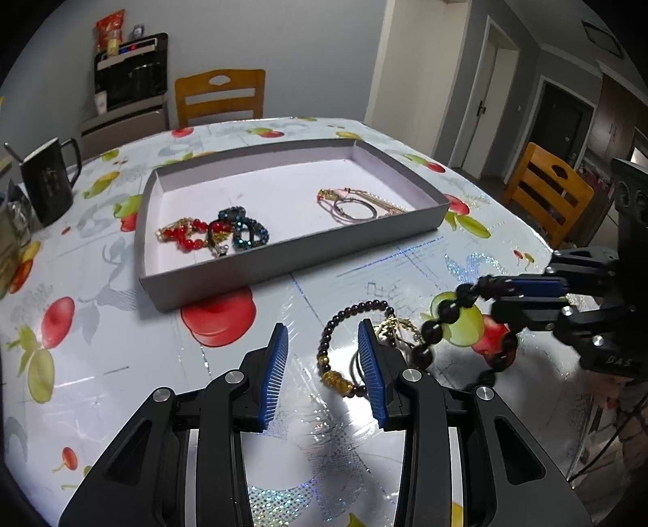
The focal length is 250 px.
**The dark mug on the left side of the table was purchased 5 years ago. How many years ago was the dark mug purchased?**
The dark mug was purchased 5 years ago.

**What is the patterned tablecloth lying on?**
The patterned tablecloth is lying on a table.

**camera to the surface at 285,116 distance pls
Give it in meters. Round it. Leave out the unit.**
1.28

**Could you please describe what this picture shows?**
The picture shows a black robotic gripper over a table with a fruit-patterned cover, where beaded bracelets and other jewellery lie in and beside a shallow grey box, with wooden chairs and doorways in the background.

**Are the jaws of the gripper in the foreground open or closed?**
The jaws of the gripper are open.

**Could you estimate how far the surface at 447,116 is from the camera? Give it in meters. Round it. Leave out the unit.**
1.82

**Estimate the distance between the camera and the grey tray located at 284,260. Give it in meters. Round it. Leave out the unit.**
0.17

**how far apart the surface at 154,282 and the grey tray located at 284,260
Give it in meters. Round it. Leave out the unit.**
0.09

